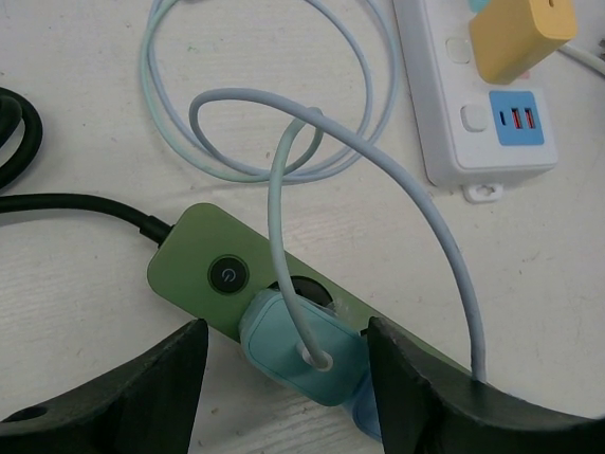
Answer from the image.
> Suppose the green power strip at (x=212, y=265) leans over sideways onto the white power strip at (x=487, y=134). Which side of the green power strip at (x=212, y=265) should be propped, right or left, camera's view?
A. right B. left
A
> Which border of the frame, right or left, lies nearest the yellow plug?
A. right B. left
A
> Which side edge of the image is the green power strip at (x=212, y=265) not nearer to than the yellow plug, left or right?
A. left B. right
B
